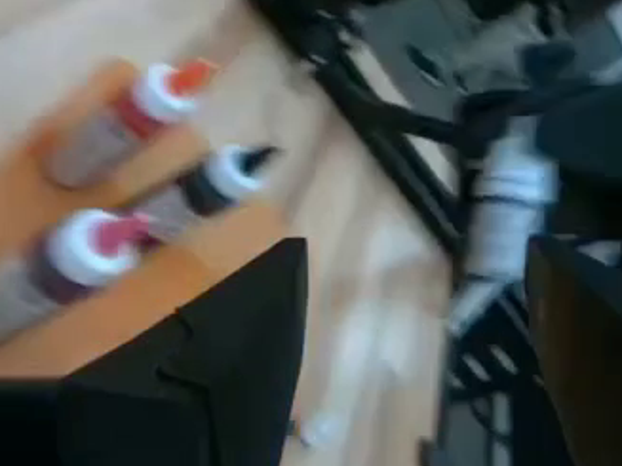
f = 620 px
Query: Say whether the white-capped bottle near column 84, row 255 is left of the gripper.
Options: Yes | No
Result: Yes
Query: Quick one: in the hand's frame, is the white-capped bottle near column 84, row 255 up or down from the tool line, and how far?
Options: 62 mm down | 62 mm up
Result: 62 mm down
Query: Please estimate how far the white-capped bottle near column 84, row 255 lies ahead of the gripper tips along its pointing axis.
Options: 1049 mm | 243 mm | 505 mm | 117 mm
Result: 117 mm
